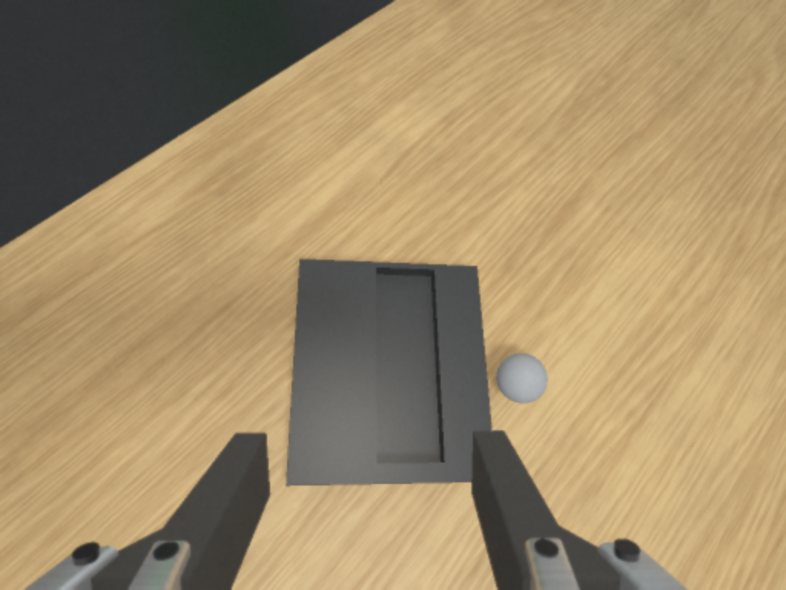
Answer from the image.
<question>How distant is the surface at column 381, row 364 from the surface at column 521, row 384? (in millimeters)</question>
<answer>around 111 mm</answer>
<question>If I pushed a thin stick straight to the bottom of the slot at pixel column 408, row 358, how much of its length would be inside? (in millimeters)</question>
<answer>around 15 mm</answer>
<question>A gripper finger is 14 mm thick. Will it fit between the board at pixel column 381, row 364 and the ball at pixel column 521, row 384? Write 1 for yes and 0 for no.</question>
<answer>0</answer>
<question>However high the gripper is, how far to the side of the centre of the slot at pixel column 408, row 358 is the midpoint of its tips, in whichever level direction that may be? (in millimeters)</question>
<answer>around 99 mm</answer>
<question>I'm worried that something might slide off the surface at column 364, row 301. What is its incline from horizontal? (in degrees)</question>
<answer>around 0°</answer>
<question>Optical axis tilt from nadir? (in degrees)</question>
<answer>around 23°</answer>
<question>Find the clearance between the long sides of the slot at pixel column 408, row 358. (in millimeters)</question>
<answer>around 51 mm</answer>
